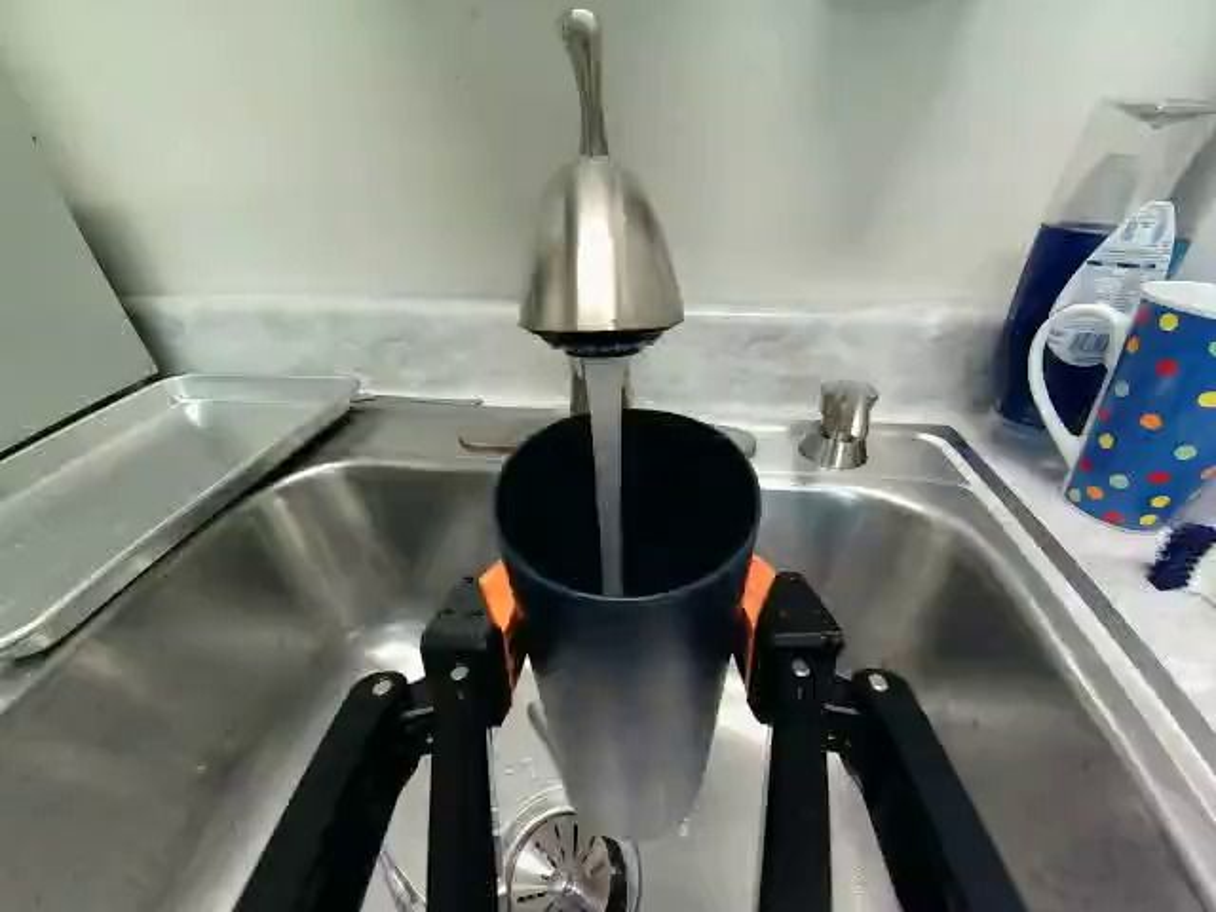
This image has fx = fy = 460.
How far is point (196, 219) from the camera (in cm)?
44.1
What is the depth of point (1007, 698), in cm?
26.2
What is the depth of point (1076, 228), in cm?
29.3
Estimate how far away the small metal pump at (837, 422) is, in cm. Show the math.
True size ~ 6.9 cm
Edge pixels: (830, 468), (844, 380)
Apparent size = sqrt((844 - 830)**2 + (468 - 380)**2) = 89 px
Depth = focal length * true size / apparent size = 460 * 6.9 / 89 = 35.7 cm
